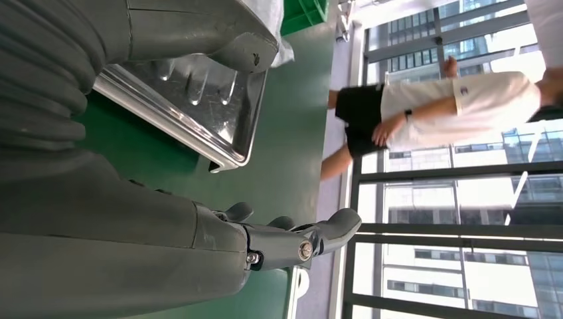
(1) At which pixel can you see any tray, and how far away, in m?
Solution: (199, 100), 0.29 m
